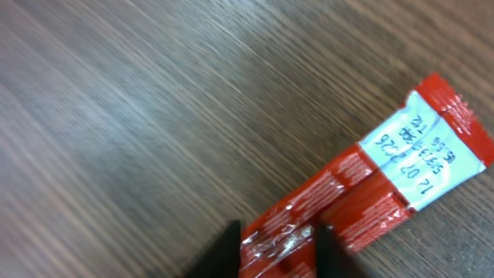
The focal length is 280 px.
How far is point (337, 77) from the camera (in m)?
0.098
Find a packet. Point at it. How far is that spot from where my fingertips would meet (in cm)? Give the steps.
Where the fingertips would meet: pixel (276, 233), depth ~ 9.5 cm
Packet: pixel (430, 148), depth ~ 8.6 cm
Forward = object depth - fingertip depth = 8.6 - 9.5 = -0.9 cm
Right of the fingertips ~ 4.7 cm
Down from the fingertips ~ -2.9 cm
Distance = sqrt(forward**2 + right**2 + down**2) = sqrt((-0.9)**2 + 4.7**2 + (-2.9)**2) = 5.6 cm
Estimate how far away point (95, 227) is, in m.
0.135
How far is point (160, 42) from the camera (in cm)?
11.4
